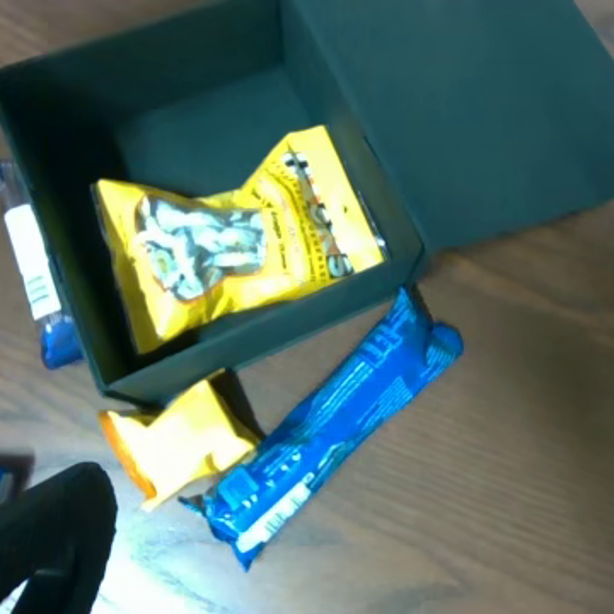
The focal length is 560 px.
- If the gripper's lateral error is its position minus the small yellow packet @ [179, 446]'s, with leftward positive in the camera view, is that error negative or positive?
- negative
- Suppose a gust pushed the small yellow packet @ [179, 446] leftward in the camera's view. Would that bring it nearer to the long blue packet @ [411, 348] side to side?
- no
- Which side edge of the image, left or right, would the long blue packet @ [411, 348] reach if pushed sideways along the longest route out?
- left
